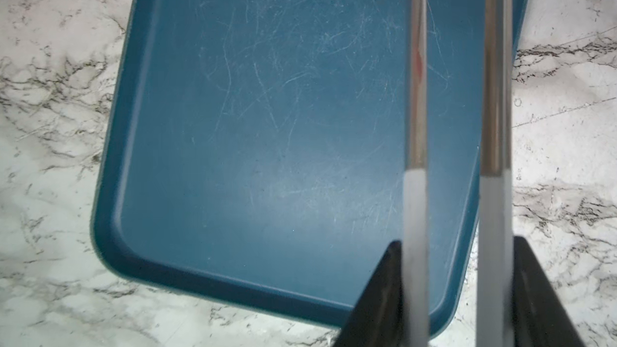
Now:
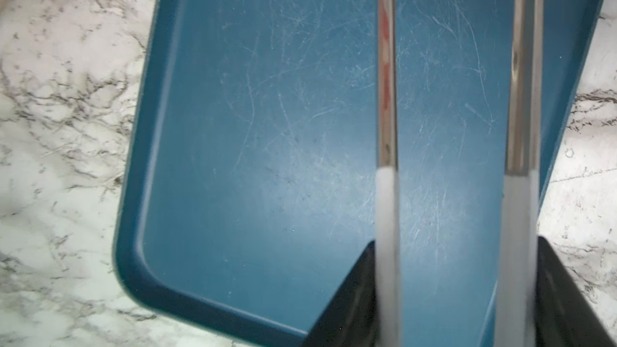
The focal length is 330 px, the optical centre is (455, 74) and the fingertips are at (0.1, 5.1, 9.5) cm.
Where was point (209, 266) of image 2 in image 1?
[188, 233]
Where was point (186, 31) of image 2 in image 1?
[165, 11]
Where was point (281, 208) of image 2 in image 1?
[258, 170]
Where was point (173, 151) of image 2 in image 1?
[152, 125]
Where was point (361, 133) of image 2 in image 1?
[332, 95]
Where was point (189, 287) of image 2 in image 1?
[168, 256]
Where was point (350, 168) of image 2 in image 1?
[322, 128]
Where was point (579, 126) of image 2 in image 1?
[525, 78]
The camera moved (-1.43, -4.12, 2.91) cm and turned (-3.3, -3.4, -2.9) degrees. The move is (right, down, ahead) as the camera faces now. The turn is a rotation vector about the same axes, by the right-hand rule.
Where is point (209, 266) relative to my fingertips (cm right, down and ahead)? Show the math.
In image 1: (188, 233)
Lens distortion: small
Corrected for the turn = (188, 233) rotated by (3.3, 3.4, 2.9) degrees = (218, 192)
Shift in y = 192 - 266 = -74 px
Pixels from centre = 192 - 74 = 118 px
Depth = (focal length · move down - pixels from centre · move ahead) / shift = (330 · (-4.12) - 118 · 2.91) / (-74) = (-1359.6 - 343.38) / (-74) = -1702.98 / (-74) = 23.0 cm
Right of the camera ≈ -17.2 cm
Down from the camera ≈ 12.5 cm
Offset = (right, down, depth) - fingertips = (-17.2, 12.5, 23.0) - (0.1, 5.1, 9.5) = (-17.3, 7.4, 13.5) cm
Between the fingers? no
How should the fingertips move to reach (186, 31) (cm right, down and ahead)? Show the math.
In image 1: (165, 11)
Lens distortion: small
Corrected for the turn = (165, 11) rotated by (3.3, 3.4, 2.9) degrees = (198, -19)
Shift in y = -19 - 31 = -50 px
Pixels from centre = -19 - 74 = -93 px
Depth = (focal length · move down - pixels from centre · move ahead) / shift = (330 · (-4.12) - (-93) · 2.91) / (-50) = (-1359.6 - (-270.63)) / (-50) = -1088.97 / (-50) = 21.8 cm
Right of the camera = (x - centre x) · depth / focal length = (186 - 455) · 21.8 / 330 = -17.8 cm
Down from the camera = (y - centre y) · depth / focal length = (31 - 74) · 21.8 / 330 = -2.8 cm
Offset = (right, down, depth) - fingertips = (-17.8, -2.8, 21.8) - (0.1, 5.1, 9.5) = (-17.9, -7.9, 12.3) cm
Between the fingers? no
